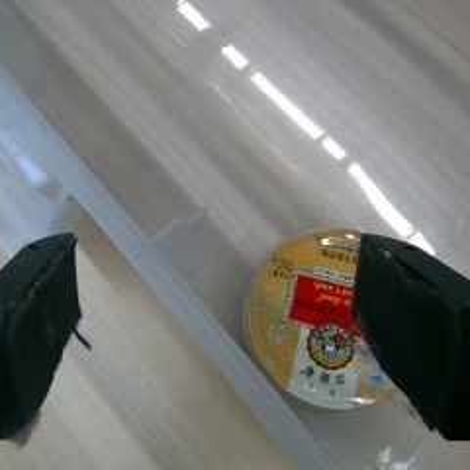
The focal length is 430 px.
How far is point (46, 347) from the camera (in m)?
0.079
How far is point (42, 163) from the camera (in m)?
0.103
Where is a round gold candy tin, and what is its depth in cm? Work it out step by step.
Pixel: (308, 343)
Endpoints: (293, 240), (332, 407)
Size in pixels = sqrt((332 - 293)^2 + (407 - 240)^2) = 171 px
True size: about 6.4 cm
Distance = focal length * true size / size in pixels = 430 * 6.4 / 171 = 16.1 cm
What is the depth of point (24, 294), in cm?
7.2
